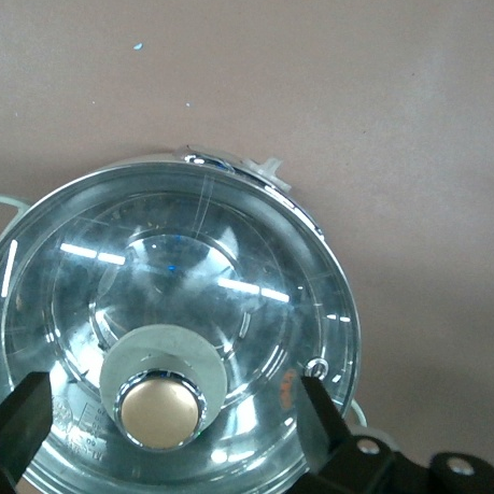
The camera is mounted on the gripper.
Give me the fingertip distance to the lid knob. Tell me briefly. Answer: 1.5 inches away.
